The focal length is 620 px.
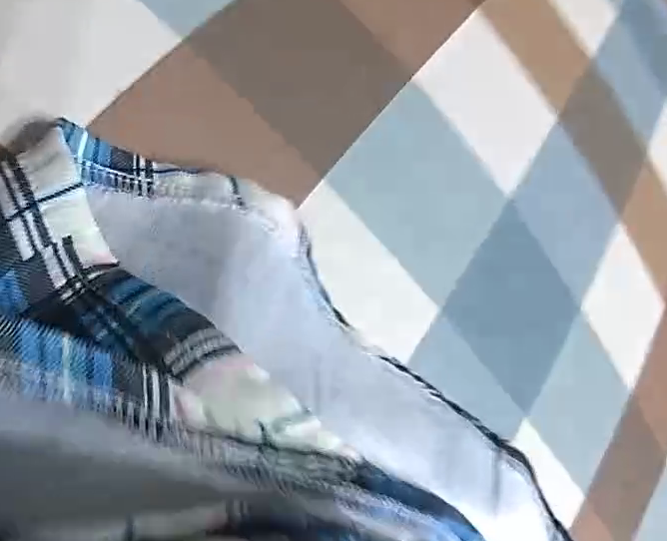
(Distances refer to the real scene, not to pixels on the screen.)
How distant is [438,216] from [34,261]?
150 millimetres

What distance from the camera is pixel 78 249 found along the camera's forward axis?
5.66 inches

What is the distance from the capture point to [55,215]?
142 mm

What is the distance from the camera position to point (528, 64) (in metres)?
0.28

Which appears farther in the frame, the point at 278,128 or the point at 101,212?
the point at 278,128

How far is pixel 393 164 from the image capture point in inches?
8.88

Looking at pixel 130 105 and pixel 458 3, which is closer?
pixel 130 105

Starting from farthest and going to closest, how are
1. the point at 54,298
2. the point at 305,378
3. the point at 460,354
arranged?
the point at 460,354 > the point at 305,378 > the point at 54,298

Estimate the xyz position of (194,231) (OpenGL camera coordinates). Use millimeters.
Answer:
(-38, 12, -168)

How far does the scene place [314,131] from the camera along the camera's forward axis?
20.7cm

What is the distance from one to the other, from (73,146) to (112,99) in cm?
2.5

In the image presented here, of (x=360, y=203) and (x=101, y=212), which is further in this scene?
(x=360, y=203)

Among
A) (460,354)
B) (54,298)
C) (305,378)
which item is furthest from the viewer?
(460,354)

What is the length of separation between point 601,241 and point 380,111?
0.480 ft

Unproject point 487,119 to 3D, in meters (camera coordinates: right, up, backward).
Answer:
(0.066, 0.067, -0.256)

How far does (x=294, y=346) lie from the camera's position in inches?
7.08

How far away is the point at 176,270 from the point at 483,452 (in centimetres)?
13.3

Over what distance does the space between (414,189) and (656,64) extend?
24.7 centimetres

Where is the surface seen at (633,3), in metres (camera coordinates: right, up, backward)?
(0.194, 0.184, -0.345)

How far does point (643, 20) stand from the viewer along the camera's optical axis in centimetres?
35.1

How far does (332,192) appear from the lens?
0.21 m

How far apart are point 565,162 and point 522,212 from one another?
0.05 meters

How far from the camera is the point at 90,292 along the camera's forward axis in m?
0.14
